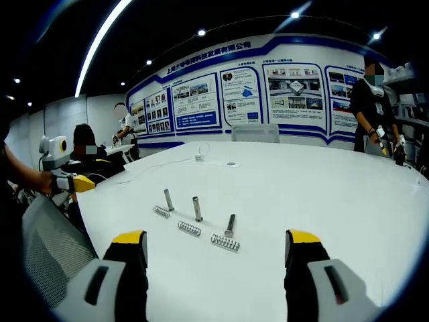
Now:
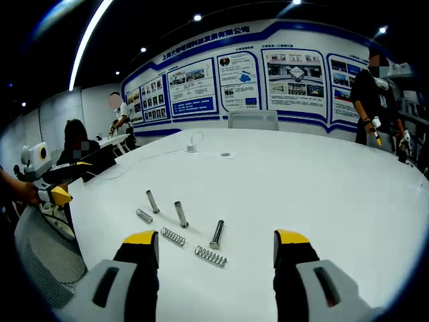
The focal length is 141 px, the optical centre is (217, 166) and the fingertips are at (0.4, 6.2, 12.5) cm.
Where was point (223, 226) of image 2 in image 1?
[234, 219]
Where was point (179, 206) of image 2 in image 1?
[196, 201]
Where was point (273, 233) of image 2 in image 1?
[284, 231]
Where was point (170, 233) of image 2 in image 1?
[187, 225]
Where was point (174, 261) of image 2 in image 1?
[192, 249]
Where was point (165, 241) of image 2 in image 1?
[182, 232]
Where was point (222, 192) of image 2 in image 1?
[231, 194]
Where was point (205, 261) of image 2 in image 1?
[220, 247]
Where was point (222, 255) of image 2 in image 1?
[236, 241]
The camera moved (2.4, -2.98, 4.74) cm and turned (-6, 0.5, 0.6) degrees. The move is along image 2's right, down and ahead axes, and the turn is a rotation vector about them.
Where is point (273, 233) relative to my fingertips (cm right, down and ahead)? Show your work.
Same point in image 1: (284, 231)
Lens distortion: too large to triangulate
Depth ≈ 21.6 cm
Right of the camera ≈ 9.9 cm
Down from the camera ≈ 11.9 cm
Offset = (right, down, depth) - fingertips = (9.9, 11.9, 21.6) - (0.4, 6.2, 12.5) = (9.5, 5.7, 9.1) cm
Is that point where the fingertips would close? no
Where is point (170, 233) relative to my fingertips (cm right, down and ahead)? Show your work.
Same point in image 1: (187, 225)
Lens distortion: too large to triangulate
Depth ≈ 23.1 cm
Right of the camera ≈ -8.6 cm
Down from the camera ≈ 12.4 cm
Offset = (right, down, depth) - fingertips = (-8.6, 12.4, 23.1) - (0.4, 6.2, 12.5) = (-9.0, 6.2, 10.6) cm
Is that point where the fingertips would close? no
